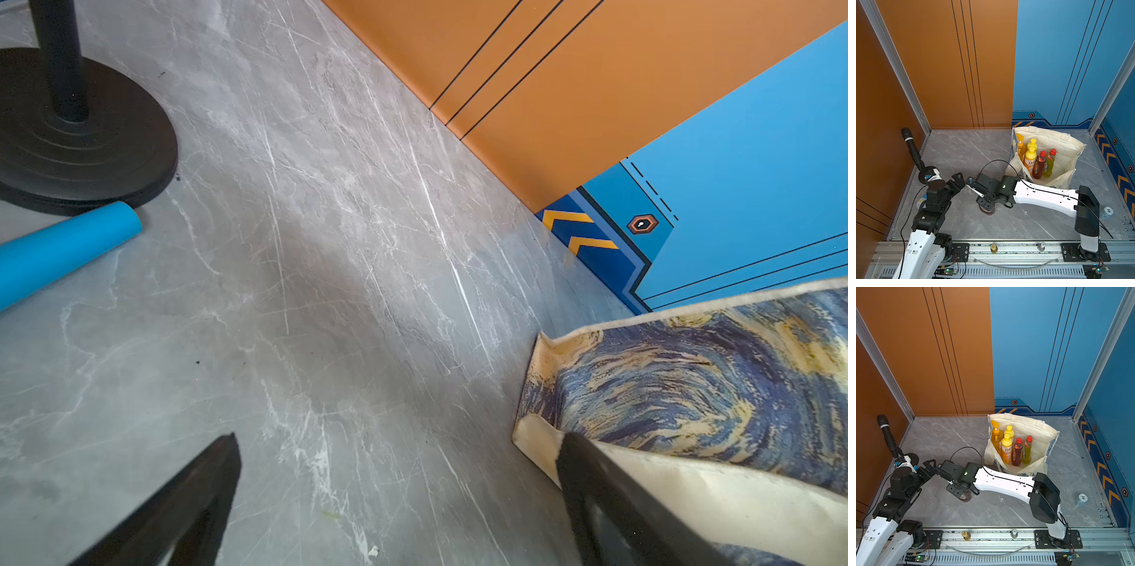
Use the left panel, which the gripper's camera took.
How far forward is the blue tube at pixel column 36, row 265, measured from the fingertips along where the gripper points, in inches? 3.7 inches
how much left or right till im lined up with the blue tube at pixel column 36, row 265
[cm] 19.2 centimeters left
